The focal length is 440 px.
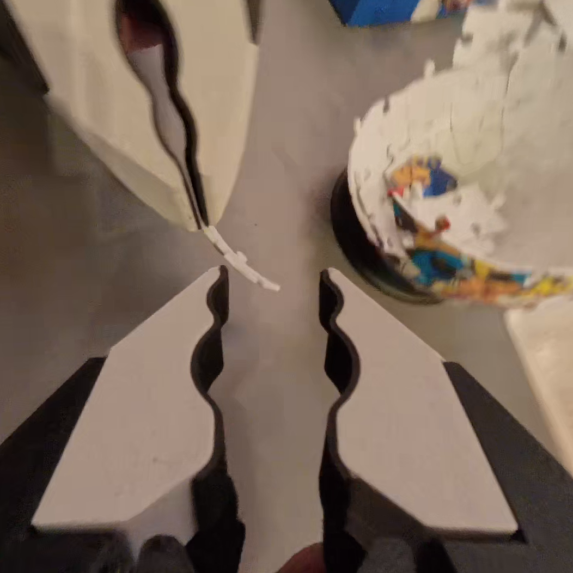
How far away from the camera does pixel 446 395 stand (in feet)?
0.279

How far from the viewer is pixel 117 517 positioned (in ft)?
0.198

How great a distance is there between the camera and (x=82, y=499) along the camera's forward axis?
0.063m

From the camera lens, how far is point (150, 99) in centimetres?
12.7

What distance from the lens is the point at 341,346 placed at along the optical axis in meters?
0.101

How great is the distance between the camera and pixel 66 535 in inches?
2.29

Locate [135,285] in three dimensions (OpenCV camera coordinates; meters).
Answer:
(-0.064, 0.001, 0.185)

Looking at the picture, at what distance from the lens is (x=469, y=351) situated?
9.04 inches

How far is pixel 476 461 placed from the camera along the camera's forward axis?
0.071 metres

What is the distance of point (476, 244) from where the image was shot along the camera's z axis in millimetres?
228
